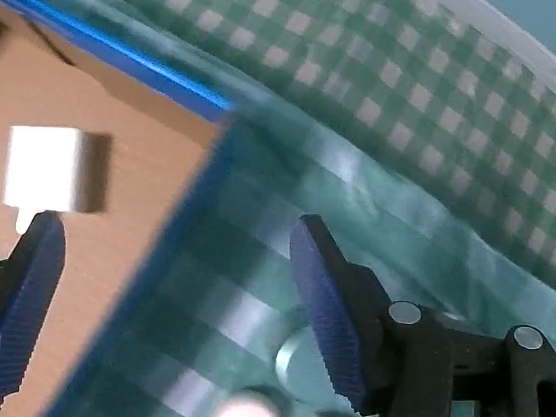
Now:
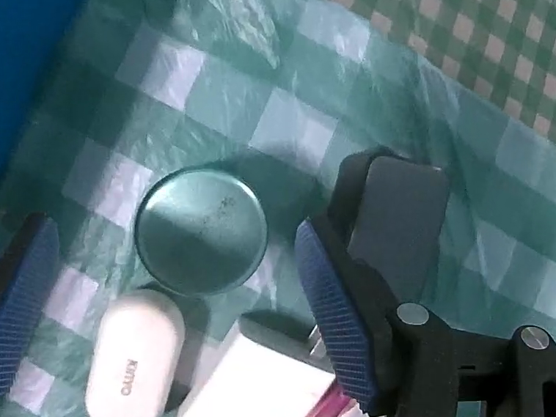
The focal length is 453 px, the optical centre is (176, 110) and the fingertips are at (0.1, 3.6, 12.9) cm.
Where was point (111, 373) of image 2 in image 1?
out of view
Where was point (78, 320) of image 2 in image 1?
[191, 409]
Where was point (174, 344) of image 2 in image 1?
out of view
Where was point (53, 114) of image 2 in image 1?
[193, 254]
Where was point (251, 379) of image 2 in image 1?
out of view
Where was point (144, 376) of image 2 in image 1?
out of view
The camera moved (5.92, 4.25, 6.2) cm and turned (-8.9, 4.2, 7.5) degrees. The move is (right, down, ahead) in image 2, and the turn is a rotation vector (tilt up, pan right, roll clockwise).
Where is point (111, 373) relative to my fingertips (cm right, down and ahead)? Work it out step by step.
Same point in image 1: out of view, so can't triangulate
Depth: about 16.9 cm
Right of the camera: about -2.8 cm
Down from the camera: about 11.3 cm
Offset = (right, down, depth) - fingertips = (-2.8, 11.3, 16.9) - (0.1, 3.6, 12.9) = (-2.9, 7.7, 4.0) cm
Would closing now pinch that exact spot? no
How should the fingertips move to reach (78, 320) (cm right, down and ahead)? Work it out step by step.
Same point in image 1: (191, 409)
Lens distortion: too large to triangulate
Depth: about 19.8 cm
Right of the camera: about -4.7 cm
Down from the camera: about 10.1 cm
Offset = (right, down, depth) - fingertips = (-4.7, 10.1, 19.8) - (0.1, 3.6, 12.9) = (-4.8, 6.5, 6.9) cm
Would closing now pinch that exact spot? no
